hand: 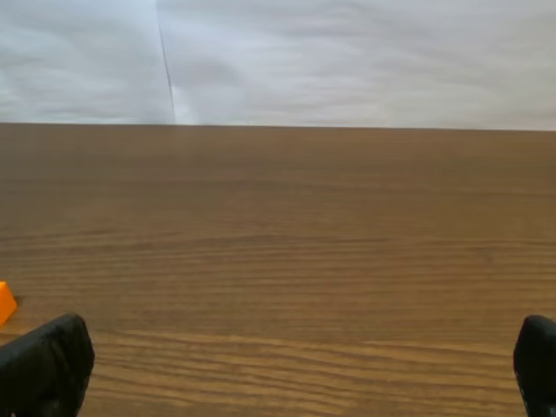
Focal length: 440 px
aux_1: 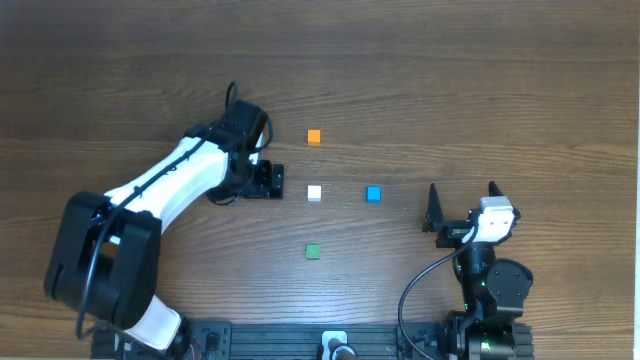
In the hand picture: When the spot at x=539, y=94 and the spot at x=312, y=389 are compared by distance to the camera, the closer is the spot at x=312, y=389.
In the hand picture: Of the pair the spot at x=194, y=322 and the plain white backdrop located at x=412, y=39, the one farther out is the plain white backdrop located at x=412, y=39.
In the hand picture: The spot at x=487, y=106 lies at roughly 58.8 cm from the camera.
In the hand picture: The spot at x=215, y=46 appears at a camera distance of 58.8 cm.
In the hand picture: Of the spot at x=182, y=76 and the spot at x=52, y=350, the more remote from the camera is the spot at x=182, y=76.
